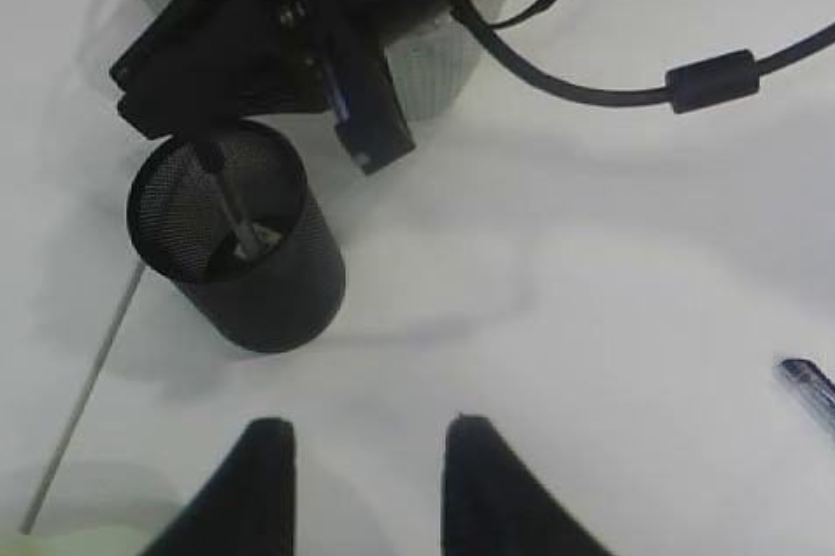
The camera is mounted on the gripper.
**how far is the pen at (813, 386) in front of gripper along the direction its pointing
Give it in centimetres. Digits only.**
25

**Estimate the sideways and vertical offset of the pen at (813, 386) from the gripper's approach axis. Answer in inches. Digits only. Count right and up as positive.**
[8, -5]

